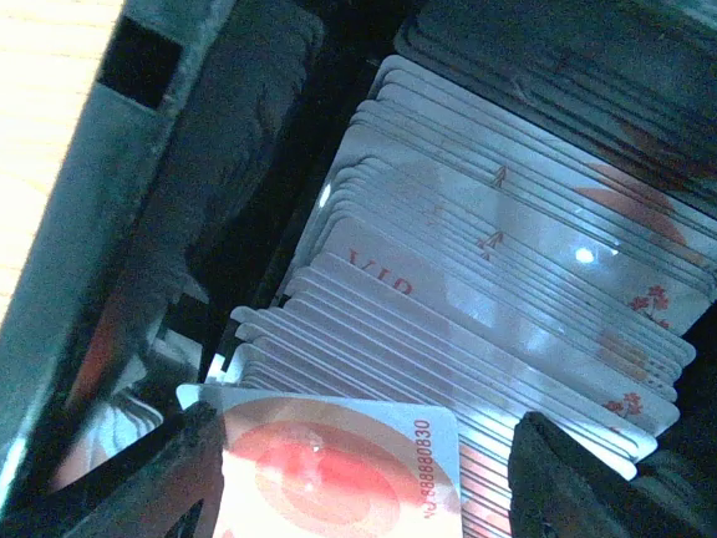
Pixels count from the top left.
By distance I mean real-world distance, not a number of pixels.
Pixel column 365, row 136 and pixel column 410, row 387 sit about 2.2 in from each other.
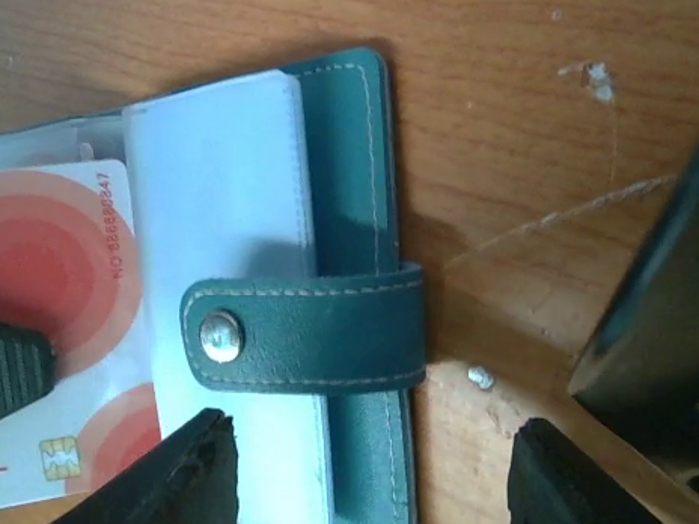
Pixel column 127, row 26 and pixel column 270, row 262 sit about 3.5 in from each other.
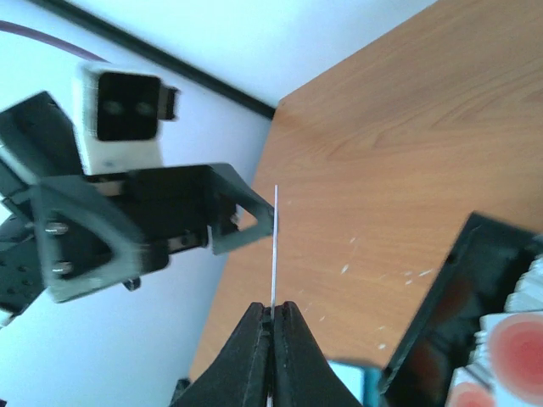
Pixel column 383, row 63 and pixel column 461, row 54 sit about 5.8 in from each other.
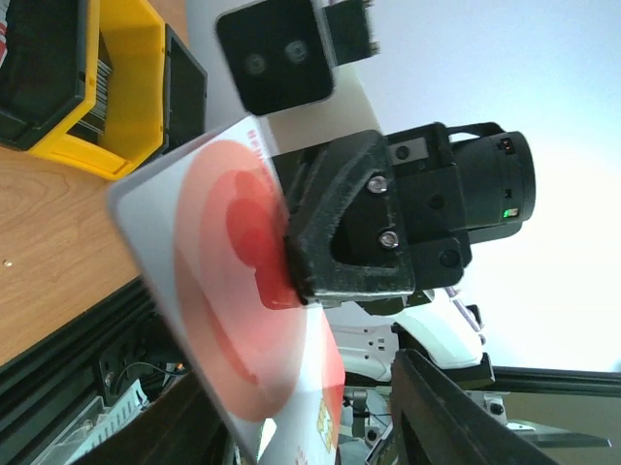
Pixel column 304, row 153 and pixel column 355, row 380 sit about 15.8 in from each other.
